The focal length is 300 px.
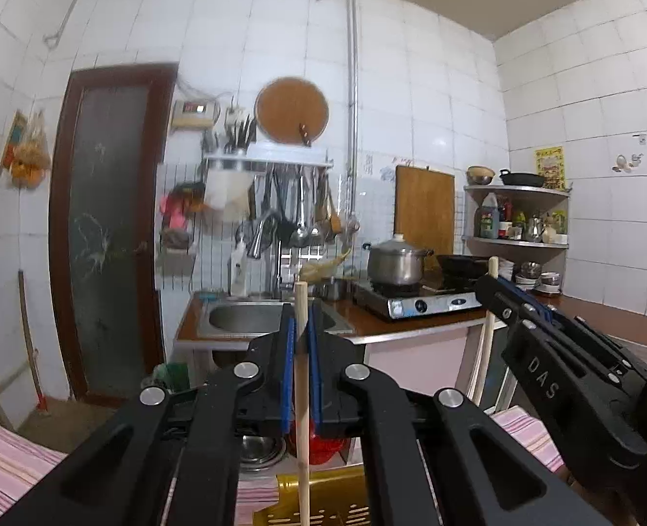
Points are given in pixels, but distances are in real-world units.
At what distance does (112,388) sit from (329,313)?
4.294ft

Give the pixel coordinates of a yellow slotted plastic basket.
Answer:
(325, 518)

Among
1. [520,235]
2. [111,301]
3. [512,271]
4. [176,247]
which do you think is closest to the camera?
[176,247]

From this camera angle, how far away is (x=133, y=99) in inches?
43.58

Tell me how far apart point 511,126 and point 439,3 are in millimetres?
1049

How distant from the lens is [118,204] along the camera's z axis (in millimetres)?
1178

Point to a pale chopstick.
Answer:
(302, 416)

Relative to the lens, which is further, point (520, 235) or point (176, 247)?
point (520, 235)

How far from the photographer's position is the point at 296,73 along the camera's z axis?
1326 mm

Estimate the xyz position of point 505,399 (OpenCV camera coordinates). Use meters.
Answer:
(0.989, 0.748, 1.284)

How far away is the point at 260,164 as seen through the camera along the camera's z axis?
4.220ft

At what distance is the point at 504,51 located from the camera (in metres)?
1.641

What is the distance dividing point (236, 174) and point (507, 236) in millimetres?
1564

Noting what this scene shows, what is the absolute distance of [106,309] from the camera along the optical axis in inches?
48.50

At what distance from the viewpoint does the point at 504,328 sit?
1.230 metres

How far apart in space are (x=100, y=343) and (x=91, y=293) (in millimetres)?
280

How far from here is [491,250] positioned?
1.764 m

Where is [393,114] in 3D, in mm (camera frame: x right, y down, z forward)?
(412, -827, 1523)

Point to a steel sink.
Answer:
[247,319]
